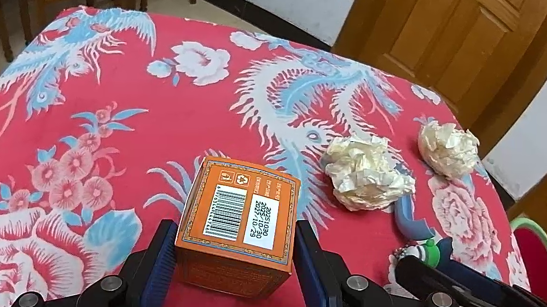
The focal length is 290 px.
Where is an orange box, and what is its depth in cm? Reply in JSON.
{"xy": [234, 241], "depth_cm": 10.3}
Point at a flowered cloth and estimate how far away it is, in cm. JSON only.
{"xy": [87, 142], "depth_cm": 18.0}
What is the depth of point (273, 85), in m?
0.274
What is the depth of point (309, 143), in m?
0.232
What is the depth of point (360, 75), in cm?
34.4
